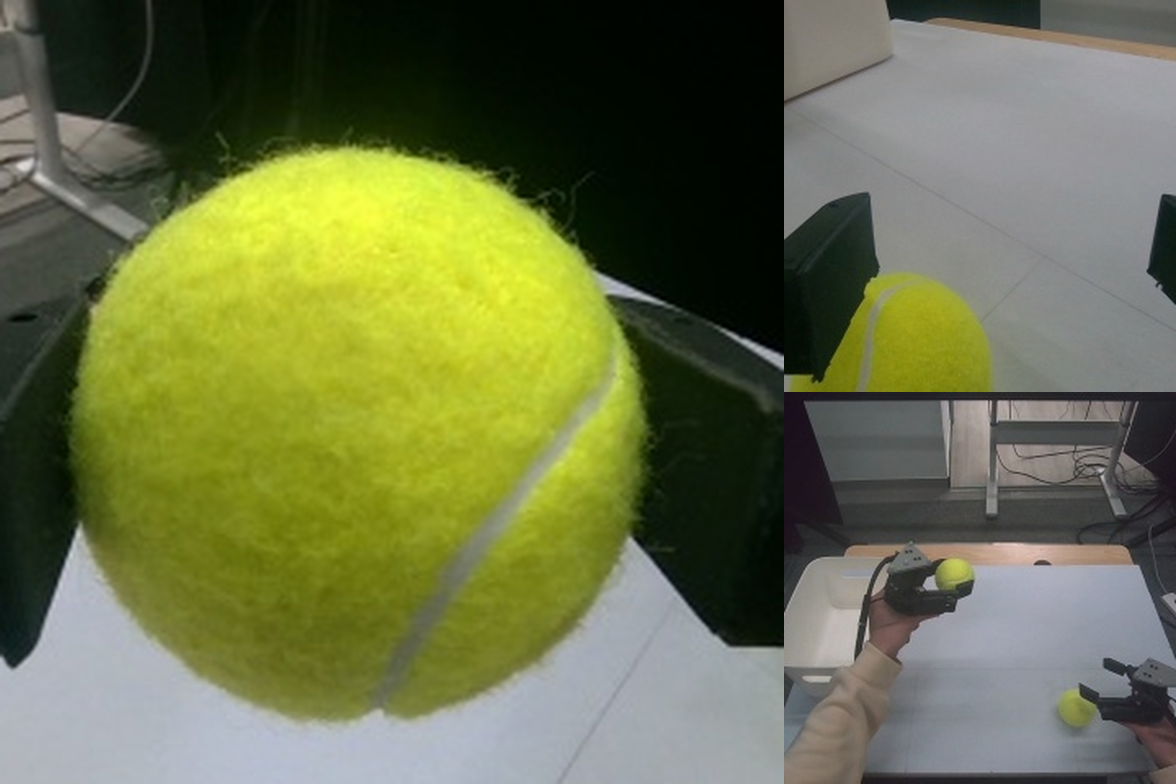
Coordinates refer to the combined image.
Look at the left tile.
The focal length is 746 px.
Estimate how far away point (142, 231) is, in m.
1.79
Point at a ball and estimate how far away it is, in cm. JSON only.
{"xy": [347, 426], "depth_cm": 5.4}
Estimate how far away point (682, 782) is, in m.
0.29
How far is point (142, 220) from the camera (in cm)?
188.4
